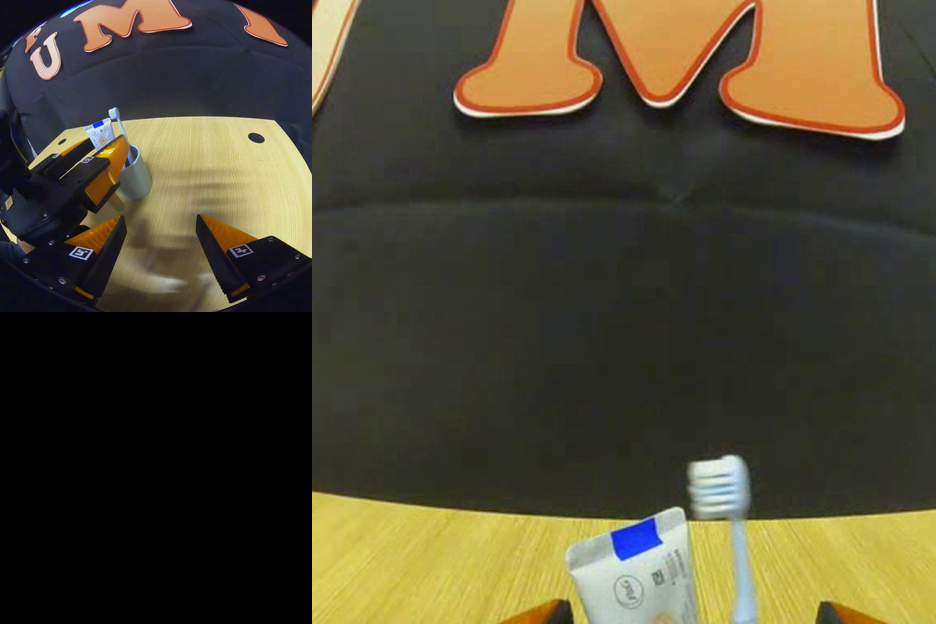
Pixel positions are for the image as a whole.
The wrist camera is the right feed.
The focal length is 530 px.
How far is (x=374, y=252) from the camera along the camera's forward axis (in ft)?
1.32

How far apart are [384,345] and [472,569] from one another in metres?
0.22

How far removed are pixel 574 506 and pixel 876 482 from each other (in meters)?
0.27

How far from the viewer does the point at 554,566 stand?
1.149 ft

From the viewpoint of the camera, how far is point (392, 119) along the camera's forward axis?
0.39 meters

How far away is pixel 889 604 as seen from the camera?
0.889 feet

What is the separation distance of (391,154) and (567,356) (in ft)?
0.81

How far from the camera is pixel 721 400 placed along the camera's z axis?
0.40 metres

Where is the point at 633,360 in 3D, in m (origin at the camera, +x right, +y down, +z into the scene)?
(0.007, 0.042, 0.401)

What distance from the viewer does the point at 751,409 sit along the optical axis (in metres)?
0.40

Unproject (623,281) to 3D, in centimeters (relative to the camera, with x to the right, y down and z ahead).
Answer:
(-0.1, -2.6, 39.2)

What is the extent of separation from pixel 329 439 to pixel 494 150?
1.080 ft

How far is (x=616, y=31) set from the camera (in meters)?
0.35

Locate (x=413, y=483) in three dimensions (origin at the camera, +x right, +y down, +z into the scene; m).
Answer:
(-0.201, 0.171, 0.431)

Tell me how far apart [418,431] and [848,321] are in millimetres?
379

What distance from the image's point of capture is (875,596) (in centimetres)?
28.3

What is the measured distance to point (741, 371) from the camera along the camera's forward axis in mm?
397

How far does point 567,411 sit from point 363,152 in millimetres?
311
